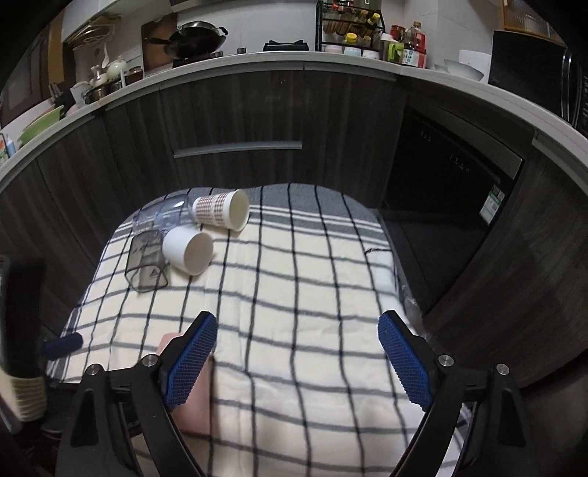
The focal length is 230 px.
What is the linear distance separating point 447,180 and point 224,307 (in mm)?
647

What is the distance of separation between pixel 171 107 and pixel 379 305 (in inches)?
40.74

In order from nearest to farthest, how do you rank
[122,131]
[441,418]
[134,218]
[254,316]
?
[441,418] → [254,316] → [134,218] → [122,131]

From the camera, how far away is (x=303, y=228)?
419 mm

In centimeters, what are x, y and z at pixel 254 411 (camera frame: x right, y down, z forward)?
(-4.8, 18.1, 20.7)

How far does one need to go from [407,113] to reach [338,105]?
0.908 feet

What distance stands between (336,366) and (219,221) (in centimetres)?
29.9

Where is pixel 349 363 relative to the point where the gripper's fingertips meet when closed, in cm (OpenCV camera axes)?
(6.3, 10.1, 12.1)

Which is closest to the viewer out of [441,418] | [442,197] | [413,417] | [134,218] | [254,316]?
[441,418]

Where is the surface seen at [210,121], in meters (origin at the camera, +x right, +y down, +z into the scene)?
(-0.363, -0.547, 0.783)

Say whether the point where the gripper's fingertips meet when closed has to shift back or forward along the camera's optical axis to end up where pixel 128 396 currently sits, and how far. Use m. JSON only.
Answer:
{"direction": "back", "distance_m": 0.080}

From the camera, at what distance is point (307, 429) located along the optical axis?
0.635 ft

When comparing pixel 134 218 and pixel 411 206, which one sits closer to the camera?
pixel 134 218

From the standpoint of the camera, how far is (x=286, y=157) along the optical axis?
3.039ft

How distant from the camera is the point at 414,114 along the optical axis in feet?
2.088

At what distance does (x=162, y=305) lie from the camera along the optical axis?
0.982 ft

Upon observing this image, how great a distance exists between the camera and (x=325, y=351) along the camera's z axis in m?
0.263

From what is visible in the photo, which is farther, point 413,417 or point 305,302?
point 305,302

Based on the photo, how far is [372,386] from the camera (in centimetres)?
22.6

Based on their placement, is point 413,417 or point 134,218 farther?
point 134,218

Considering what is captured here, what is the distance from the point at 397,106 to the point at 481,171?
53.7cm

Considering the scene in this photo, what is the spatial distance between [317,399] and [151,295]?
29.3 cm

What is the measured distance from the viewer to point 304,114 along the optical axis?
78.4 centimetres

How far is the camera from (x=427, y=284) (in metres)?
0.666

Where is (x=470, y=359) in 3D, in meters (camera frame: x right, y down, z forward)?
(0.440, 0.273, 0.403)

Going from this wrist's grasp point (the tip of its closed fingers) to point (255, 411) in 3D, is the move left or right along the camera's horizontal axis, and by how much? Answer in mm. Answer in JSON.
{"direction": "left", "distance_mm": 49}

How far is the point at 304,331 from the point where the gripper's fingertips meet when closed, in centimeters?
16.7
